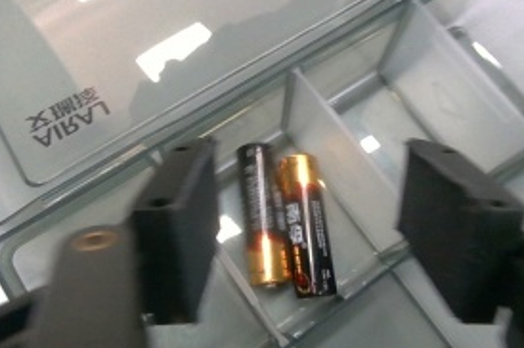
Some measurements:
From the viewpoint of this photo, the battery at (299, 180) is 14.0 cm away.
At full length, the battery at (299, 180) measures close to 4.7 cm.
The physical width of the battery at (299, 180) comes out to 1.3 cm.
